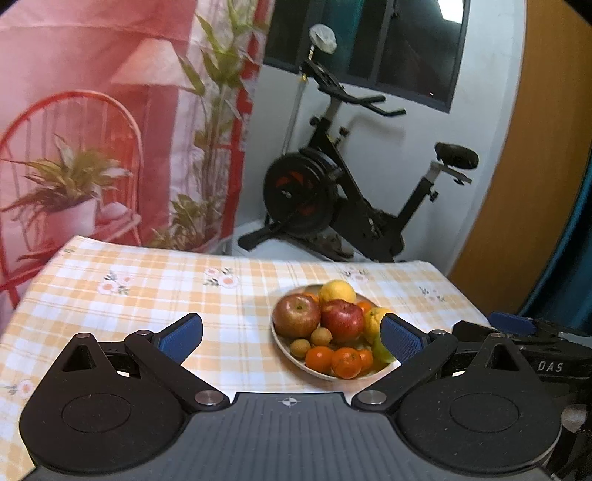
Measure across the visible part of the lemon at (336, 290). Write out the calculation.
Actual size ≈ 5.6 cm
Endpoints: (319, 290), (354, 291)
Apparent size = √((354 − 319)² + (291 − 290)²) = 35 px
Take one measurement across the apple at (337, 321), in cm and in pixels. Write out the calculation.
Actual size ≈ 6.1 cm
Endpoints: (320, 321), (364, 321)
Apparent size = 364 − 320 = 44 px
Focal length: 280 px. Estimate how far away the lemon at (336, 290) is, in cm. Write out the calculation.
Depth = focal length × actual size / apparent size = 280 × 5.6 / 35 = 44.8 cm
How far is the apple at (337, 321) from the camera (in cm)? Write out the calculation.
Depth = focal length × actual size / apparent size = 280 × 6.1 / 44 = 38.8 cm
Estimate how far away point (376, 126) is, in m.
1.384
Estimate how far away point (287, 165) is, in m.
1.456
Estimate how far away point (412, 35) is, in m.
1.139
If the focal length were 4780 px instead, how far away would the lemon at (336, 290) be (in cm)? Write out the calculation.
Depth = focal length × actual size / apparent size = 4780 × 5.6 / 35 = 764.8 cm
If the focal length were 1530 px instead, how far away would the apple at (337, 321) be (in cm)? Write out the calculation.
Depth = focal length × actual size / apparent size = 1530 × 6.1 / 44 = 212.1 cm
